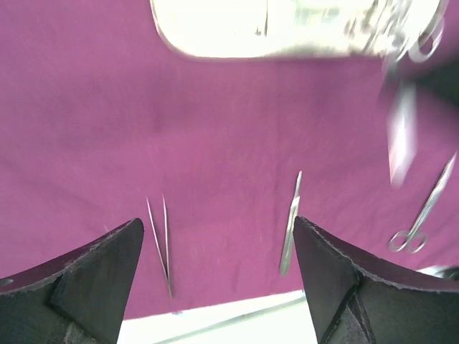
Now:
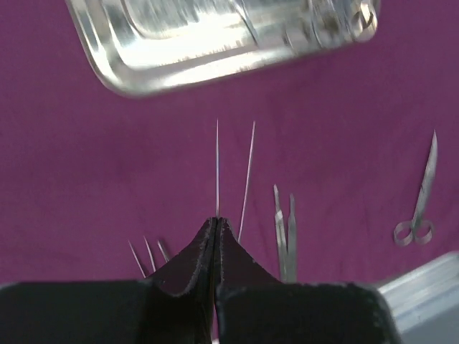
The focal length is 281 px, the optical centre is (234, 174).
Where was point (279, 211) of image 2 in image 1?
[297, 197]
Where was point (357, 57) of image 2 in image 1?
[407, 65]
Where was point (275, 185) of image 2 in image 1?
[300, 171]
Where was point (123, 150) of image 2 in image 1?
[165, 105]
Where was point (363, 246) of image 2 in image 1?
[361, 245]
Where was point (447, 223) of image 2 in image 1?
[438, 239]
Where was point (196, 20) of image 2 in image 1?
out of view
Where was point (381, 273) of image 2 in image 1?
hidden
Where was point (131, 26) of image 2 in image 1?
out of view
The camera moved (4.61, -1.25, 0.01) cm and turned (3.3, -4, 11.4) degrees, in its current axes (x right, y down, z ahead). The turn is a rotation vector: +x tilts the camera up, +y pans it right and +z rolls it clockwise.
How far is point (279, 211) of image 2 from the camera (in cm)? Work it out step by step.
Same point in image 1: (297, 197)
Lens distortion: small
With the camera's turn undone = (297, 197) rotated by (-3.3, 4, -11.4) degrees = (323, 199)
Shift in x = 323 − 279 = 44 px
Pixels from centre = 323 − 234 = 89 px
Depth = (focal length × move right − pixels from centre × move ahead) ÷ shift = (281 × 4.61 − 89 × 0.01) ÷ 44 = (1295.41 − 0.89) ÷ 44 = 1294.52 ÷ 44 = 29.4 cm
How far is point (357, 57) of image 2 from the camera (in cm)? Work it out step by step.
Same point in image 1: (407, 65)
Lens distortion: small
With the camera's turn undone = (407, 65) rotated by (-3.3, 4, -11.4) degrees = (406, 45)
Shift in x = 406 − 357 = 49 px
Pixels from centre = 406 − 234 = 172 px
Depth = (focal length × move right − pixels from centre × move ahead) ÷ shift = (281 × 4.61 − 172 × 0.01) ÷ 49 = (1295.41 − 1.72) ÷ 49 = 1293.69 ÷ 49 = 26.4 cm
